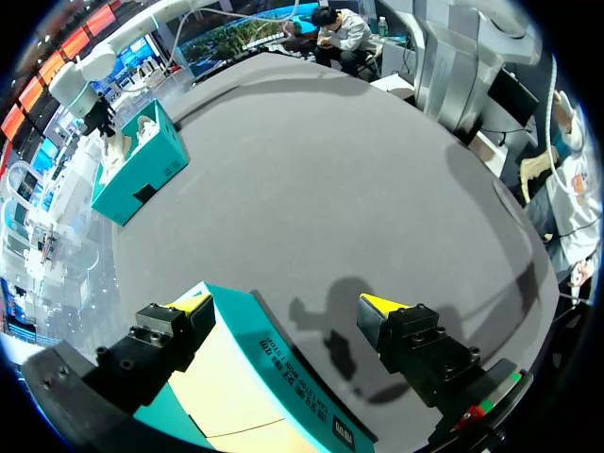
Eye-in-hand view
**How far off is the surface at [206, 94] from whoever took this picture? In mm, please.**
658

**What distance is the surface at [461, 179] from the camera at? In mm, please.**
322

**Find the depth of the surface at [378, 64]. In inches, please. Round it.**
48

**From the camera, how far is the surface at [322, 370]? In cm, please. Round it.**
25

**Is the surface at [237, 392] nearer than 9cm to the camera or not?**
no

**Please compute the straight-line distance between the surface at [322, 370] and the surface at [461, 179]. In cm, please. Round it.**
47

